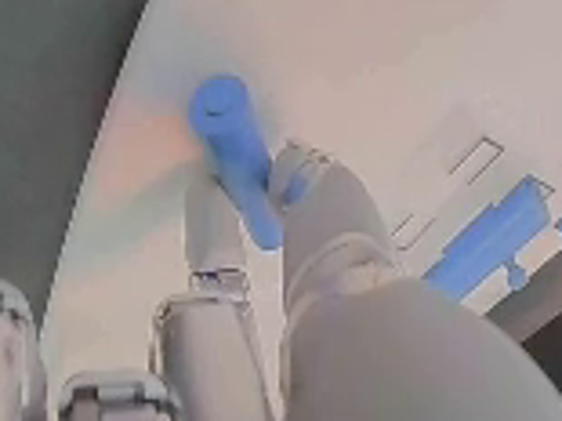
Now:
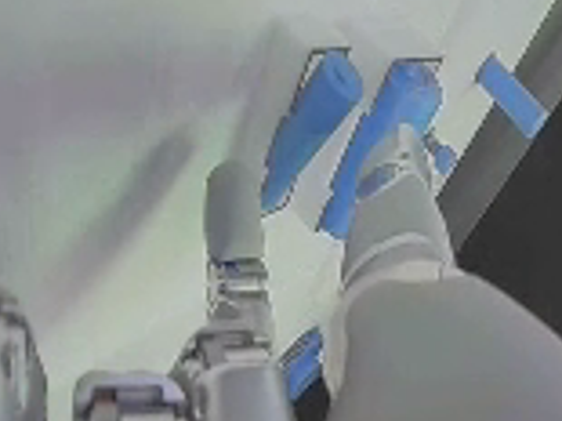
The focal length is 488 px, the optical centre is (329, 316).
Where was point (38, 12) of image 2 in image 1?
[347, 0]
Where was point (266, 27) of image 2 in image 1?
[455, 101]
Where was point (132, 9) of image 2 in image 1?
[394, 37]
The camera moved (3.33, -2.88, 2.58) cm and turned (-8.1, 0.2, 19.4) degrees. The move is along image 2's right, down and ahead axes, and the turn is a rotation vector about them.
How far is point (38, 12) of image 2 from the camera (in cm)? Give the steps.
In image 1: (347, 0)
Lens distortion: too large to triangulate
Depth ≈ 7.2 cm
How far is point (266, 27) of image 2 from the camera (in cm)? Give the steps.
In image 1: (455, 101)
Lens distortion: too large to triangulate
Depth ≈ 12.0 cm
